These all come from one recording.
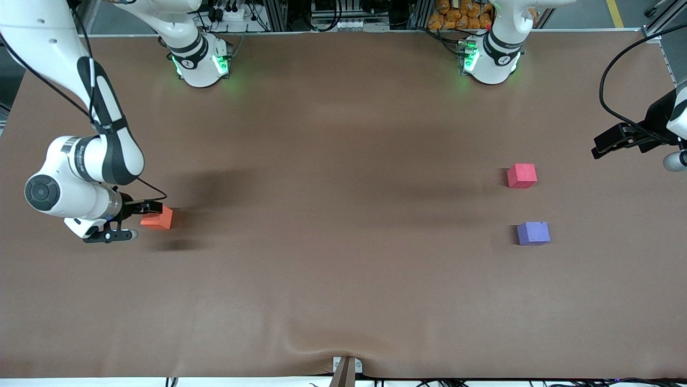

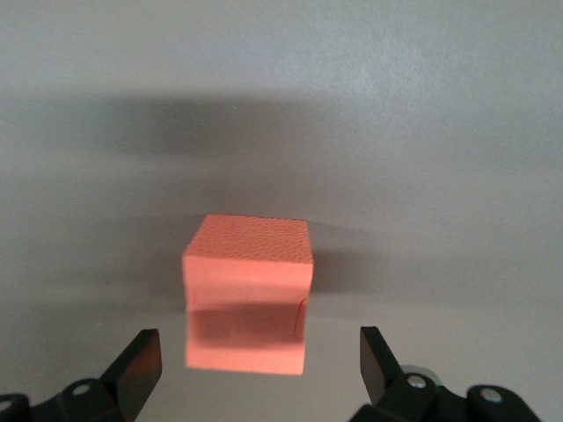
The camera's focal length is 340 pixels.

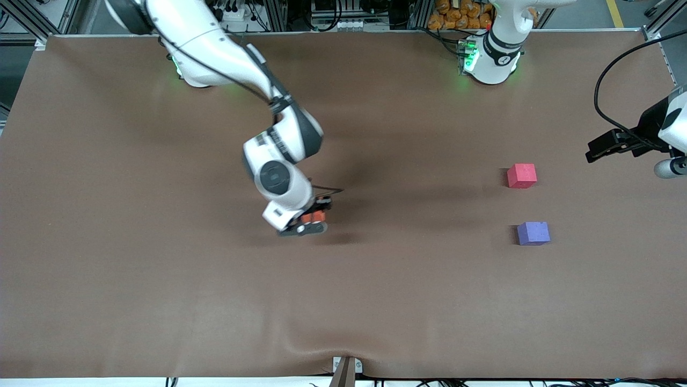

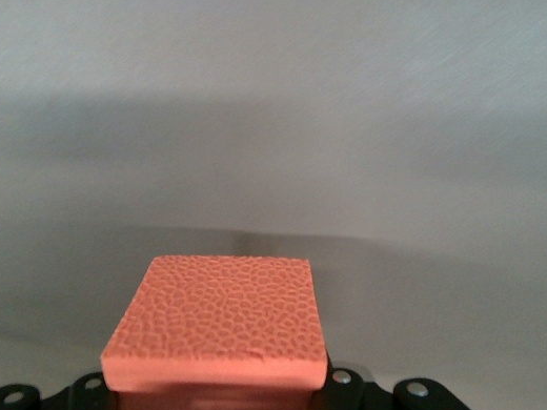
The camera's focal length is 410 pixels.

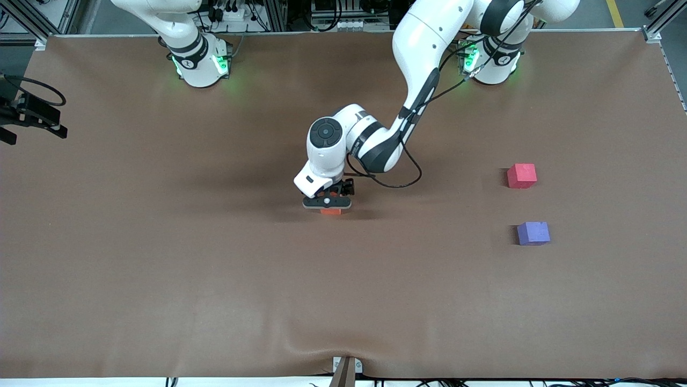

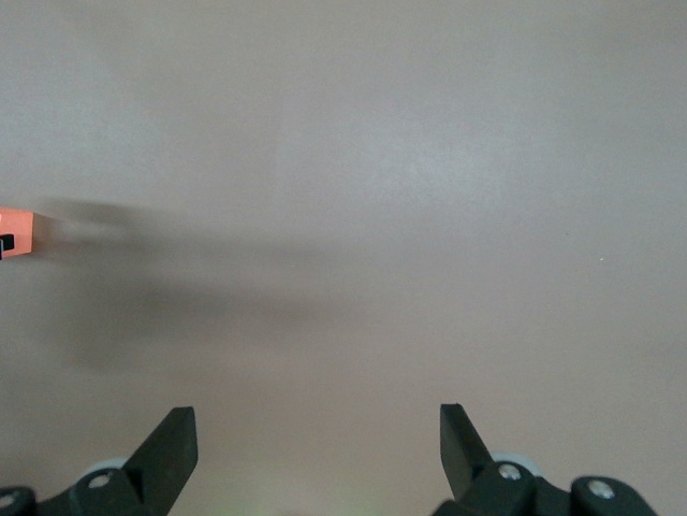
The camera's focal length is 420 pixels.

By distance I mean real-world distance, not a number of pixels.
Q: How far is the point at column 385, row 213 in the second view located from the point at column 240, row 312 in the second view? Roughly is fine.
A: Around 0.10m, point to point.
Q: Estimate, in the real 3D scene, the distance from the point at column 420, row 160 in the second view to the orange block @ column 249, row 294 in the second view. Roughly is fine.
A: About 0.12m.
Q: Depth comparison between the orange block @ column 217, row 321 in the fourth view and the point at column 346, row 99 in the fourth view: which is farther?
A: Probably the point at column 346, row 99 in the fourth view.
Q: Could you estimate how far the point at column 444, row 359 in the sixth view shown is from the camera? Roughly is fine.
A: Around 0.65m.
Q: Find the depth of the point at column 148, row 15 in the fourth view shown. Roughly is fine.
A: Depth: 0.18m.
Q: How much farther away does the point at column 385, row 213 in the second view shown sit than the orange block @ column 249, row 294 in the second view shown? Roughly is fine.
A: Estimated 0.04m.
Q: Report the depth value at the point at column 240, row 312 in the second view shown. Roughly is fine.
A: Around 0.17m.
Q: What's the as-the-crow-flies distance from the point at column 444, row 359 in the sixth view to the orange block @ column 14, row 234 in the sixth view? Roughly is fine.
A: Close to 0.67m.
